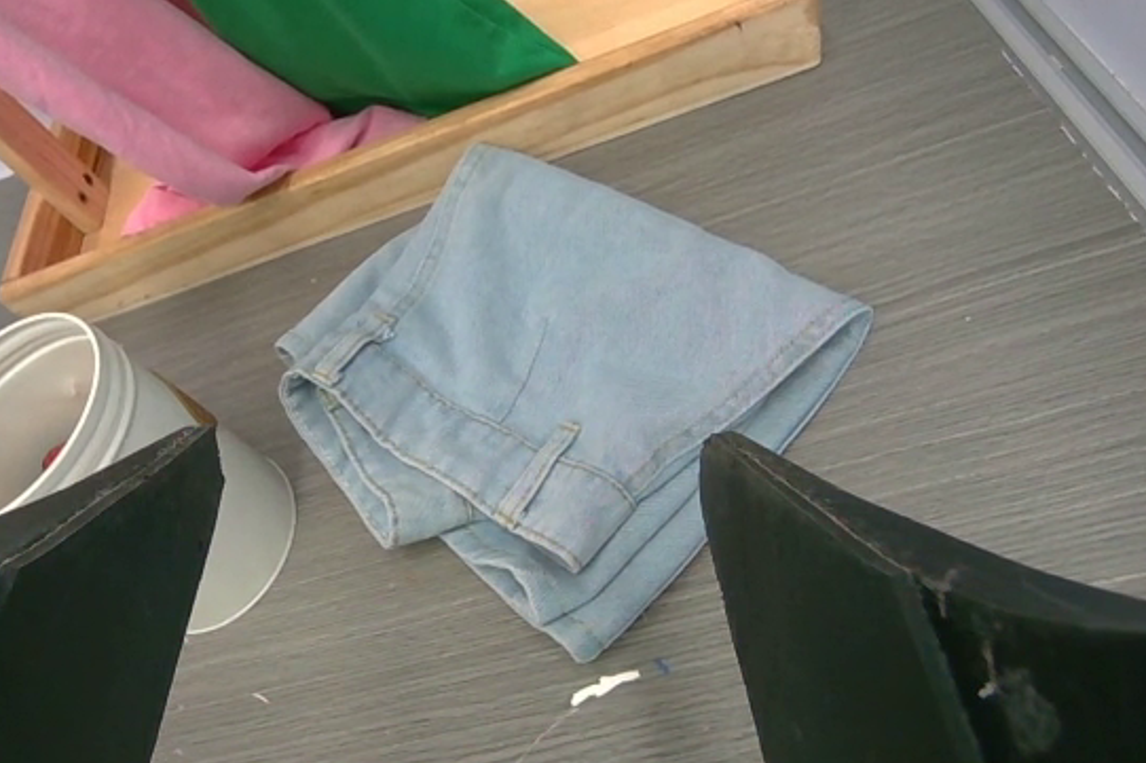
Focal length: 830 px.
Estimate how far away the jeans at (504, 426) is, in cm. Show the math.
Real span: about 21.4 cm
Endpoints: (408, 542), (679, 220)
Apparent span = sqrt((679 - 408)^2 + (542 - 220)^2) = 421 px
Distance = focal length * real span / apparent span = 830 * 21.4 / 421 = 42.2 cm
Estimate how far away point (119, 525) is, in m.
0.11
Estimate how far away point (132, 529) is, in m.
0.11
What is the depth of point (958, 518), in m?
0.33
